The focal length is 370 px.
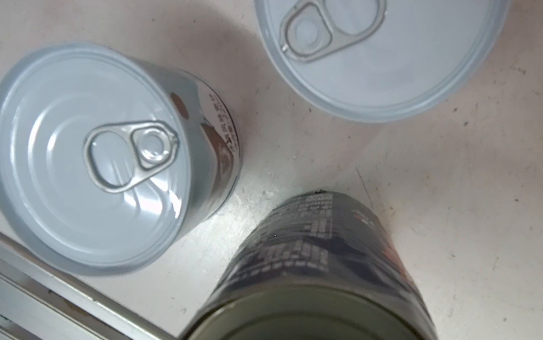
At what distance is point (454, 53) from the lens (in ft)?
0.356

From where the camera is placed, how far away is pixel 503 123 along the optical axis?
0.162m

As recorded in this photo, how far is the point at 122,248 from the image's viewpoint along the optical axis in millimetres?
135

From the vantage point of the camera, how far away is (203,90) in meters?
0.165

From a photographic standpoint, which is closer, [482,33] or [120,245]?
[482,33]

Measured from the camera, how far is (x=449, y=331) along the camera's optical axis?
0.177 metres

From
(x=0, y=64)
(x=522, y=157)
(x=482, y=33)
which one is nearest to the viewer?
(x=482, y=33)

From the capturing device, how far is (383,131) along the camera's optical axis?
0.563ft

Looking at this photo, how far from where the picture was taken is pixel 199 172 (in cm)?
13.2

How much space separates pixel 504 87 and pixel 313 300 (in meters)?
0.142

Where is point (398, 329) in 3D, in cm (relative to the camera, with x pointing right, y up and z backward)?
(2.7, -3.2, -7.3)

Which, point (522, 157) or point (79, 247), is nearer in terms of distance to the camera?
point (79, 247)

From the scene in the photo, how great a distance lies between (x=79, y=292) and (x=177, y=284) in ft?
0.184

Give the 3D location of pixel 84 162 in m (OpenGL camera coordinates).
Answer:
(-0.063, 0.002, -0.133)

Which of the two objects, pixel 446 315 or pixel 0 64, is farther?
pixel 0 64

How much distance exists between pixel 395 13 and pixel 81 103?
104mm

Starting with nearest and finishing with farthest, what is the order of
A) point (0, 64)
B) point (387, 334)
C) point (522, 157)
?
1. point (387, 334)
2. point (522, 157)
3. point (0, 64)

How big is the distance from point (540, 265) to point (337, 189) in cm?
10.5

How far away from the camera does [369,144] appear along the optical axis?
17.4 centimetres

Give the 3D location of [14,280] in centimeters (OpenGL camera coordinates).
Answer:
(-14.4, -6.0, -21.9)

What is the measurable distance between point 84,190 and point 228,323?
82mm

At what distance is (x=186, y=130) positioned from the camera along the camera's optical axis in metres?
0.127

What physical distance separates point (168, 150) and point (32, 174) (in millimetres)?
50
